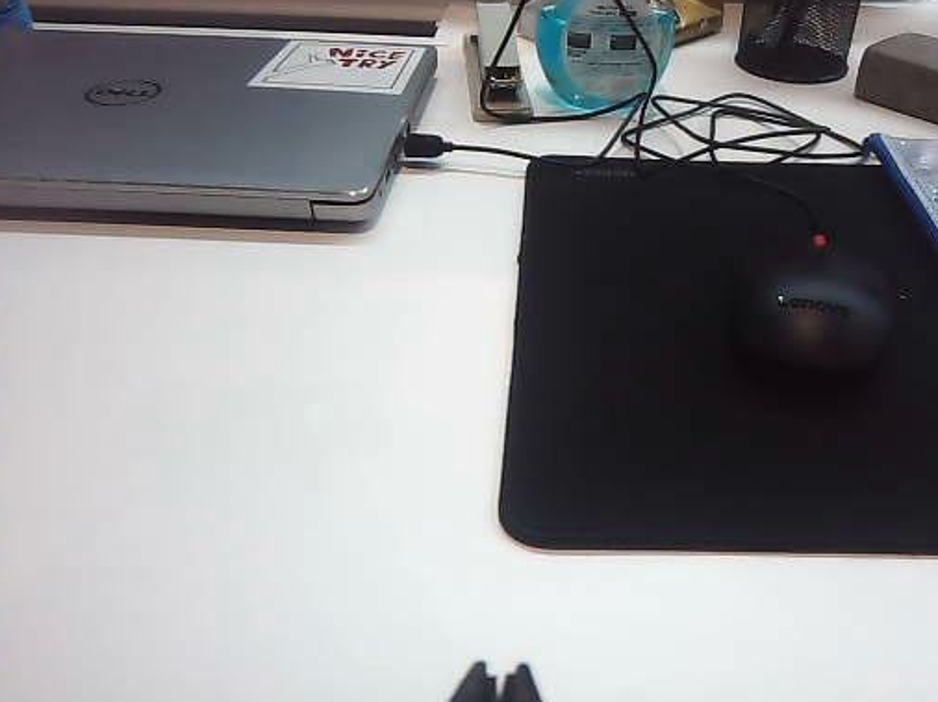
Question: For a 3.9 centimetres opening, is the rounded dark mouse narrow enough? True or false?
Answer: false

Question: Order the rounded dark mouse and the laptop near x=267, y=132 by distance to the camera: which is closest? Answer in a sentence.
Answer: It's the rounded dark mouse.

